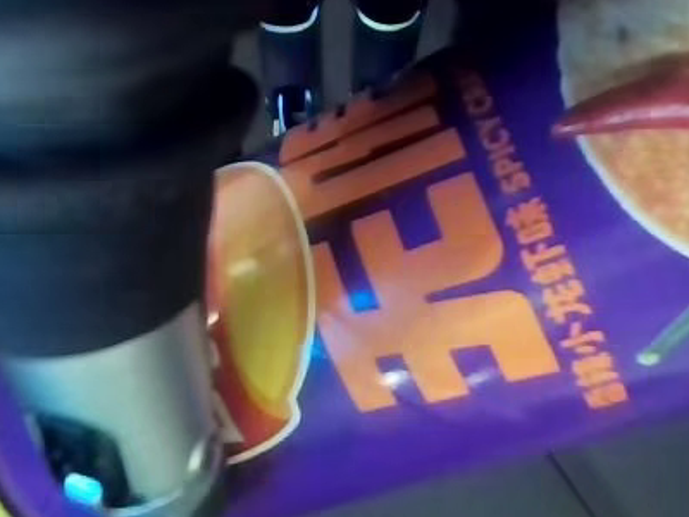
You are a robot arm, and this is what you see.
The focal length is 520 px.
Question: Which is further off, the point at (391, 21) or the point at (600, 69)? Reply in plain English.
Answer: Of the two, the point at (391, 21) and the point at (600, 69), the farther is the point at (391, 21).

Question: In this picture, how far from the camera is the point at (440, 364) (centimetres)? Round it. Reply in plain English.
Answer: The picture puts the point at (440, 364) at a depth of 8 centimeters.

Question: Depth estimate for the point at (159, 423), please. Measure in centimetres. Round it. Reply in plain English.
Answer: The point at (159, 423) has a depth from the camera of 7 centimeters.

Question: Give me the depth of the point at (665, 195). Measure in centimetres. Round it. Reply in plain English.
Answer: Seen from the camera, the point at (665, 195) lies at a depth of 7 centimeters.

